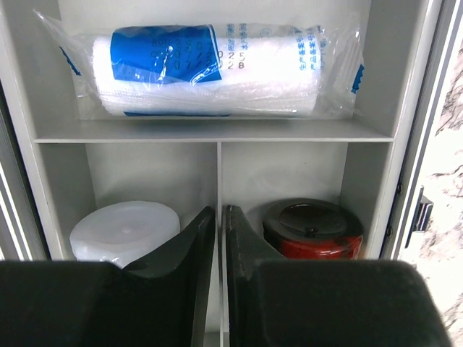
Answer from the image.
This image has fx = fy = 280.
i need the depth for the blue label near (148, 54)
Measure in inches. Somewhere near 4 inches.
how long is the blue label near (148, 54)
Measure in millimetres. Approximately 36 millimetres.
